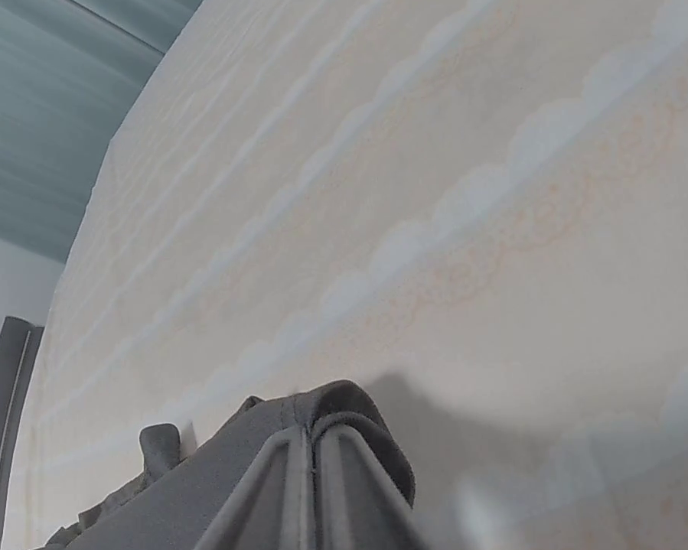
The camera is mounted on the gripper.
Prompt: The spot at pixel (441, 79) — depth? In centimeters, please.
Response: approx. 14.0cm

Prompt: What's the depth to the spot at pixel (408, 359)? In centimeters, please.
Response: approx. 11.6cm

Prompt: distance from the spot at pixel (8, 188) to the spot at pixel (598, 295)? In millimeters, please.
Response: approx. 2416mm

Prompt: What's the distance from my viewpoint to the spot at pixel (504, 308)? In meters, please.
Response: approx. 0.100m

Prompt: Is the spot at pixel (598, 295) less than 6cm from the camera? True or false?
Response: false

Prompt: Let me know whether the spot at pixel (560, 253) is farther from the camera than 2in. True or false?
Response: true

